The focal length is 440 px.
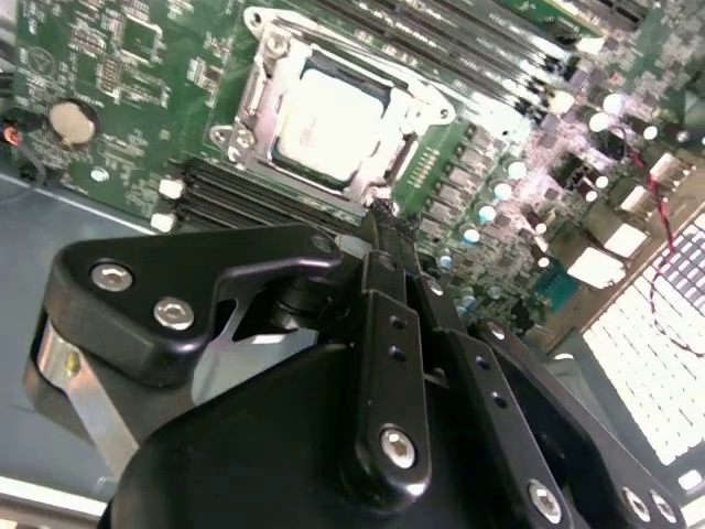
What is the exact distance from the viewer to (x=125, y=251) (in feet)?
0.257

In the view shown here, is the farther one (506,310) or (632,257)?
(506,310)

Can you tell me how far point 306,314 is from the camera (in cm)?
11.0

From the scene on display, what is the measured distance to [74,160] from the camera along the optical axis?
0.223m

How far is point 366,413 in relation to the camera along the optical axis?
65 millimetres

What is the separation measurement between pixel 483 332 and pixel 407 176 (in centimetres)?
12.6

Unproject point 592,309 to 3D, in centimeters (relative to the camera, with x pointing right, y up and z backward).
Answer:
(12.8, -2.5, -23.0)

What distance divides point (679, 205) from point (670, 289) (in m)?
0.041

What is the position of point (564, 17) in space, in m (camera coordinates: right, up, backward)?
(0.091, 0.104, -0.183)

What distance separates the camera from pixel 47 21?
19.0 centimetres

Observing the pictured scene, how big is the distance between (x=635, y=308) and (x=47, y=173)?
303mm

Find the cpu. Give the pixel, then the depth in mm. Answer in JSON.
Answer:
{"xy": [331, 125], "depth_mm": 203}

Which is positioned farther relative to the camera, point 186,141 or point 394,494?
point 186,141

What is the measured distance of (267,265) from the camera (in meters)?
0.095

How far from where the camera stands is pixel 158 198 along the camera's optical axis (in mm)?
234

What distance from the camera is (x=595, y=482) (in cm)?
8.1

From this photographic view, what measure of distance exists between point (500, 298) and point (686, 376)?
0.104 meters

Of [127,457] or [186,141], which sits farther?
[186,141]
